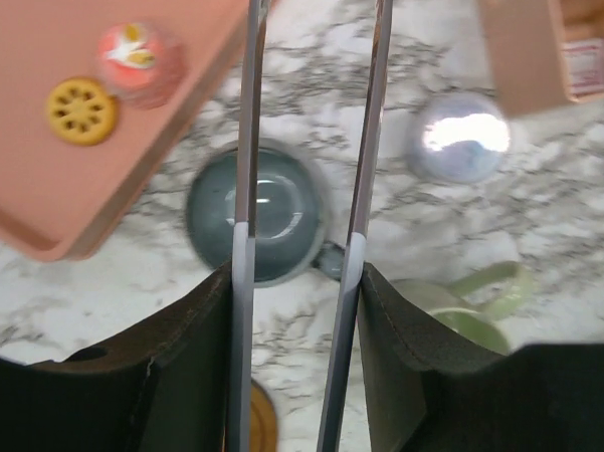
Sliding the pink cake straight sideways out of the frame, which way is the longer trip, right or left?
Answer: right
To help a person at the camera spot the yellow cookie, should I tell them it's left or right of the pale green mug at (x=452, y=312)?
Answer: left
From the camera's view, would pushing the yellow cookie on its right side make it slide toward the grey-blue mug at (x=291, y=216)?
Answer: no
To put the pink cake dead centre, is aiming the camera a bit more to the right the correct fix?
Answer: no
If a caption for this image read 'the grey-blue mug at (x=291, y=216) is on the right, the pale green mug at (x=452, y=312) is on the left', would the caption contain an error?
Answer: yes
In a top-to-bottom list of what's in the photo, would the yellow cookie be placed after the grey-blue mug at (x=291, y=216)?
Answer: no
